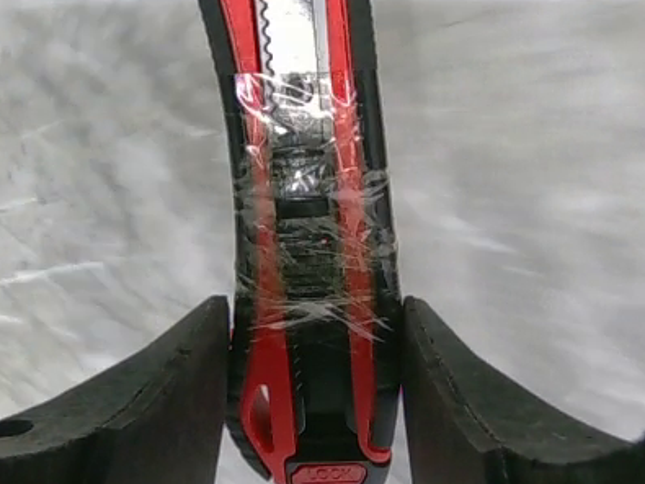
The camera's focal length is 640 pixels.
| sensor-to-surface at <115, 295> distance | 19.9 centimetres |
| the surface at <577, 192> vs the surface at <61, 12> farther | the surface at <577, 192> |
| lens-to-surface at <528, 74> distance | 19.3 centimetres |
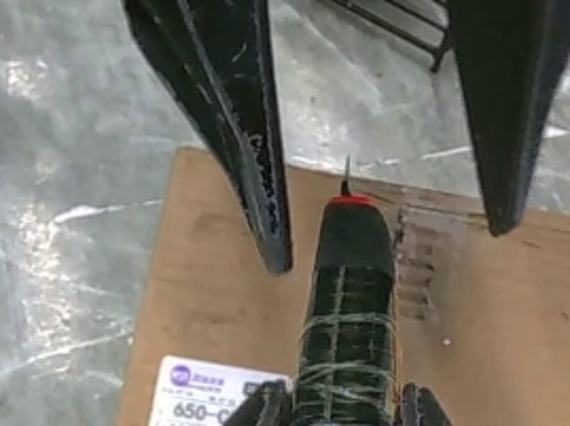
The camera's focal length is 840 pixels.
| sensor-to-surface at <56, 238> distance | 52.8 centimetres |
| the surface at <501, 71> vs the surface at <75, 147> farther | the surface at <75, 147> |
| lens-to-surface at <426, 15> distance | 56.1 centimetres |
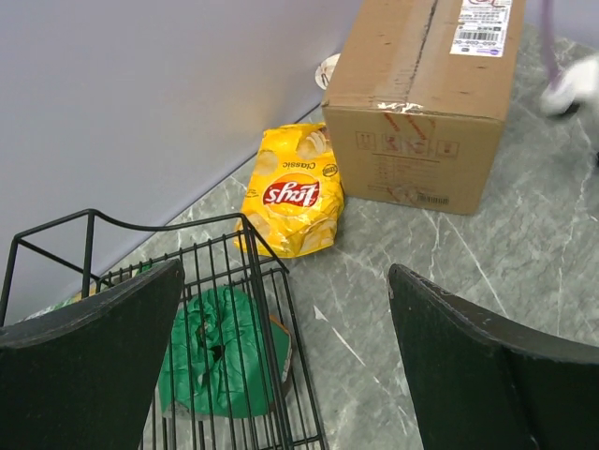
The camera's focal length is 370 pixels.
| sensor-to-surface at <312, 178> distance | 55.3 centimetres |
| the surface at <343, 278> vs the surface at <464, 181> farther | the surface at <343, 278> |
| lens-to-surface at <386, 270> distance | 49.0 centimetres |
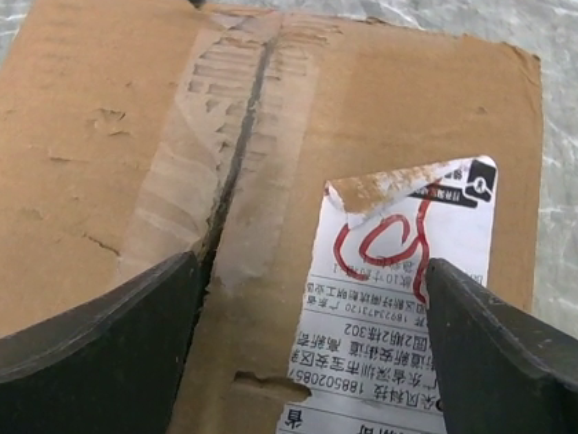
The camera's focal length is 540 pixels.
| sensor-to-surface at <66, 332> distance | 9.4 centimetres |
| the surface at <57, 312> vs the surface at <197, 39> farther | the surface at <197, 39> |
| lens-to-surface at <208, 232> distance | 15.9 centimetres |
